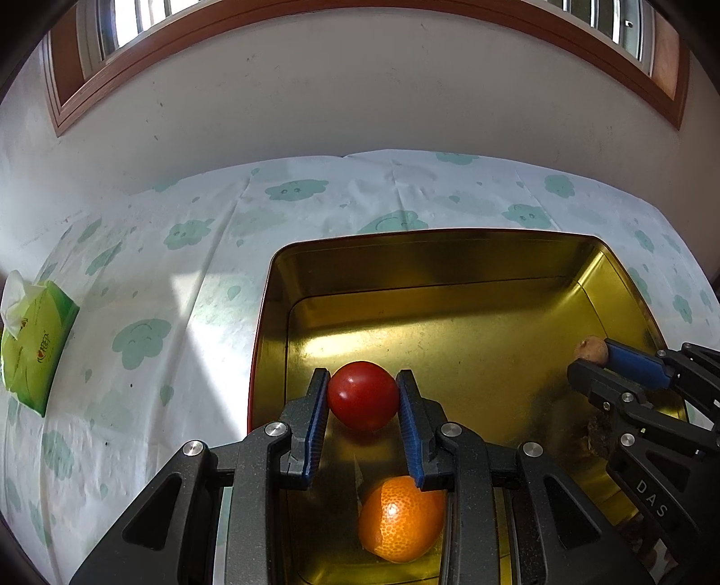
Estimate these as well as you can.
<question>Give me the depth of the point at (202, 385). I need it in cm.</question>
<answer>14.7</answer>
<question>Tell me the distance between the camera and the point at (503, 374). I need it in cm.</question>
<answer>14.7</answer>
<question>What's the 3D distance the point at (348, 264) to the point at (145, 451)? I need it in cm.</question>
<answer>17.9</answer>
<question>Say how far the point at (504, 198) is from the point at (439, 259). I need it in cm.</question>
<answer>16.9</answer>
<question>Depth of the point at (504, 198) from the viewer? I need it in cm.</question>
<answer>25.9</answer>
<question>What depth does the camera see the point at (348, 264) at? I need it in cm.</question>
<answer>16.0</answer>
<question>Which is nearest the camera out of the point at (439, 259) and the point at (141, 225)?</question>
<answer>point at (439, 259)</answer>
